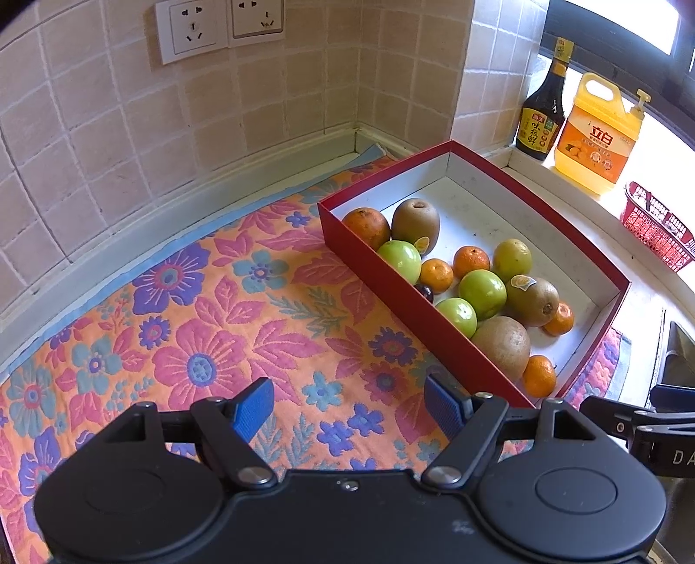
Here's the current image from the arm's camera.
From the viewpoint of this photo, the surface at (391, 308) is 33.6 centimeters away.
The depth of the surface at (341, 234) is 33.4 centimeters.
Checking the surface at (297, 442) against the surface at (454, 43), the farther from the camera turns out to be the surface at (454, 43).
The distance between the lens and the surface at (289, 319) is 32.7 centimeters.
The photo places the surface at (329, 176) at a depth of 47.6 centimeters.
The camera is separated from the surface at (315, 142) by 49.5 centimeters.
